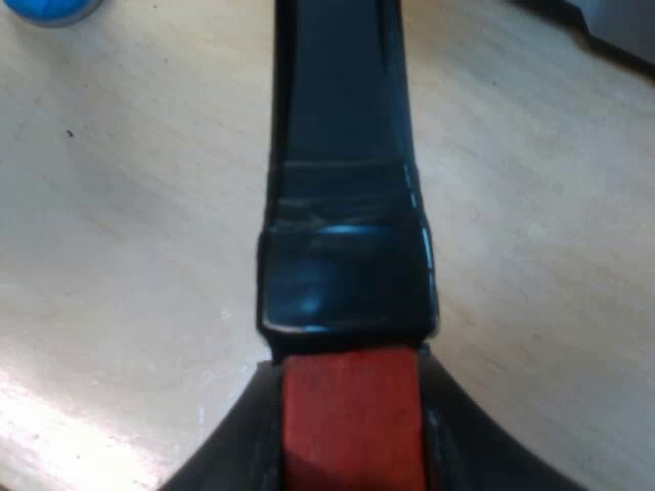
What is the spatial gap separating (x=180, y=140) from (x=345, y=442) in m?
0.219

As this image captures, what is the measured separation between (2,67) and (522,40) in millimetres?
237

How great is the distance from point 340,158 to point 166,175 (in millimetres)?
195

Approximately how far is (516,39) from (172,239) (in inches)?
7.07

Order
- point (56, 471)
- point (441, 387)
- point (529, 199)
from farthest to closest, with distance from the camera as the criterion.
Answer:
point (529, 199)
point (56, 471)
point (441, 387)

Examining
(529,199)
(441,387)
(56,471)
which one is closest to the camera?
(441,387)

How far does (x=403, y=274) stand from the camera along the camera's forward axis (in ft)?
0.299

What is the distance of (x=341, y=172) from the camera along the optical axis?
0.095m

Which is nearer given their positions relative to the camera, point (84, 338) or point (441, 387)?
point (441, 387)

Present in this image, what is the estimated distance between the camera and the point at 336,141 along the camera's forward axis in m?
0.096

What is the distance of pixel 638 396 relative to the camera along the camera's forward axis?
253mm

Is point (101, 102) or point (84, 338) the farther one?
point (101, 102)

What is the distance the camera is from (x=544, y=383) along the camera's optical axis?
0.254 m

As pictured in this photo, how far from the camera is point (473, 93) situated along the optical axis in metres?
0.283

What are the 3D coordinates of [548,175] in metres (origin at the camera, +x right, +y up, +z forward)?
(0.092, 0.035, 0.274)

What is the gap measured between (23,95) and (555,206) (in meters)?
0.241

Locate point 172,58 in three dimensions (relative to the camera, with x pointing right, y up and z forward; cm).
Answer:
(-7.5, 9.0, 28.7)

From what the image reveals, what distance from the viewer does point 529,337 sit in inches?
10.17

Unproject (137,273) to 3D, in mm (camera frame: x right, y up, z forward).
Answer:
(-84, -7, 265)

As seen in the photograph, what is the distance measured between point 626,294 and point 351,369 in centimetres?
21.0

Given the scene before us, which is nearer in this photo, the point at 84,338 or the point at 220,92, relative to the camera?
the point at 84,338

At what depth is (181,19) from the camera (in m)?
0.291

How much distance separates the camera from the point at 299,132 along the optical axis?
0.317ft
